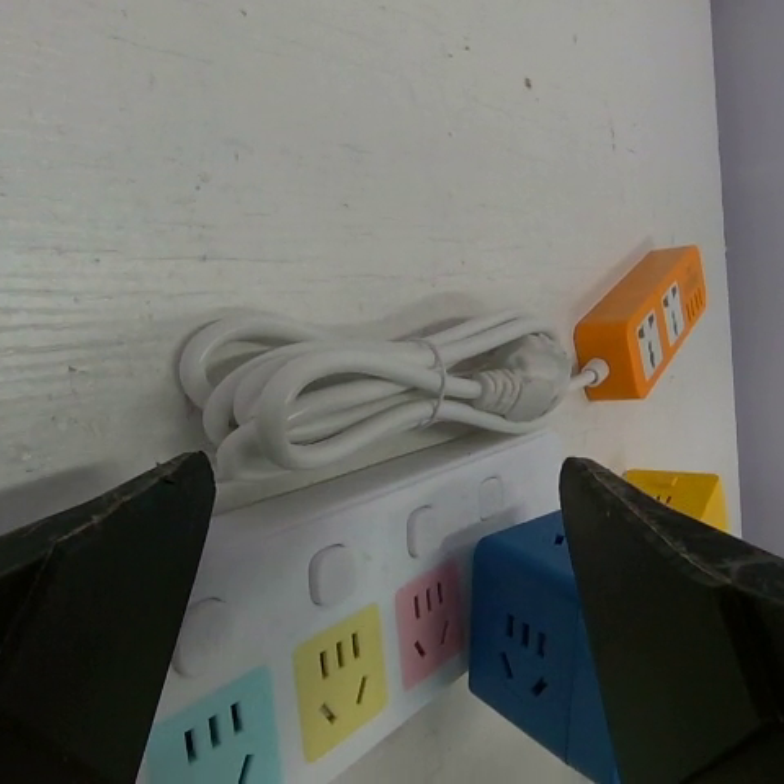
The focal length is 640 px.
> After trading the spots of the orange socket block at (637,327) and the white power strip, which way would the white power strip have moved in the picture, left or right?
right
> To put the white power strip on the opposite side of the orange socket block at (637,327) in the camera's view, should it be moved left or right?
right
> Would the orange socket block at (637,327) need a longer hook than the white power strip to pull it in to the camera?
yes
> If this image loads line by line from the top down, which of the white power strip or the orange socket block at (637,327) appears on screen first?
the orange socket block
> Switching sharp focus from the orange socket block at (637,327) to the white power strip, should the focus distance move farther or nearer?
nearer
